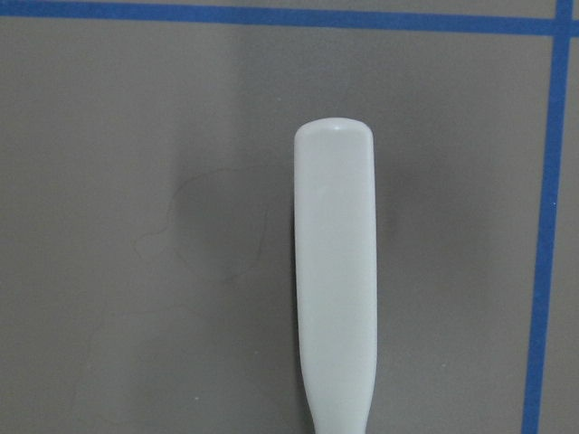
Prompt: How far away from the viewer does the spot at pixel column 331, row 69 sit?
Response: Roughly 25.0 centimeters

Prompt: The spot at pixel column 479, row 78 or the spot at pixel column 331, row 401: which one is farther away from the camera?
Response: The spot at pixel column 479, row 78

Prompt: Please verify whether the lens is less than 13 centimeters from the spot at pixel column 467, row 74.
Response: No

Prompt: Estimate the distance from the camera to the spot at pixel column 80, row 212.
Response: Roughly 26.0 centimeters

